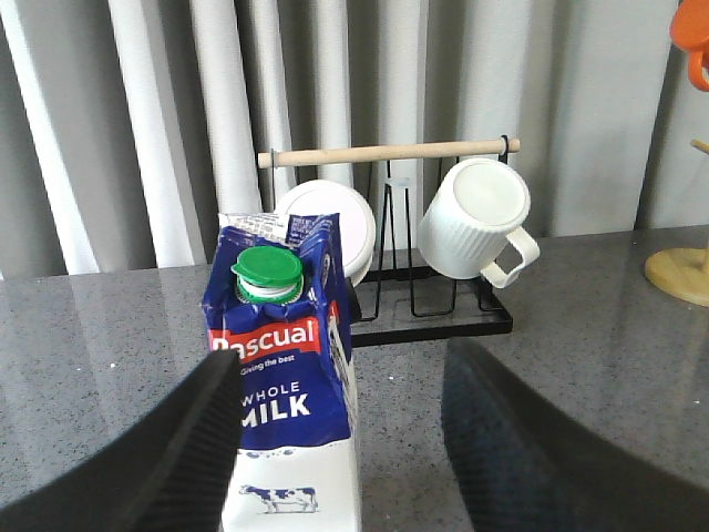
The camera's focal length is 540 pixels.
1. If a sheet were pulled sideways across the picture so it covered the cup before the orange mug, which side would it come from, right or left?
left
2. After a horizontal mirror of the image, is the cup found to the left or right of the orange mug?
right
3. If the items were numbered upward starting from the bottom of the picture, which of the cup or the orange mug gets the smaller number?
the cup
